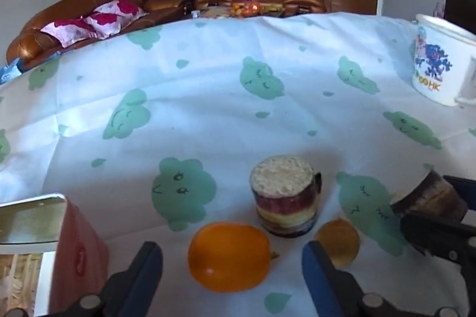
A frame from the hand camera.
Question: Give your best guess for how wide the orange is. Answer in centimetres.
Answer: 4.0

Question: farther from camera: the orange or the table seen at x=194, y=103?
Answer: table

